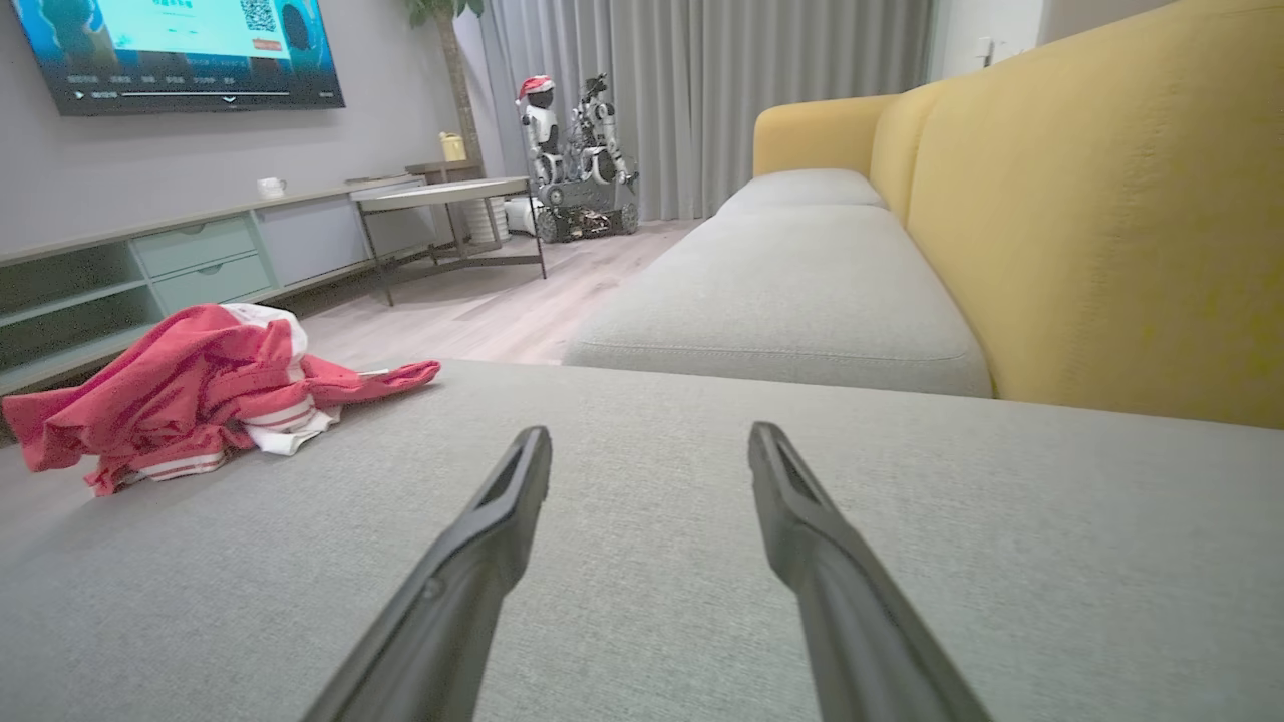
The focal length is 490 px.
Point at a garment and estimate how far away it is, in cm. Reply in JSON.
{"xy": [192, 395], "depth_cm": 39.0}
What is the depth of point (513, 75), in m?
3.713
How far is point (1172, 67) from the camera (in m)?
0.370
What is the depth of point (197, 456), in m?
0.401
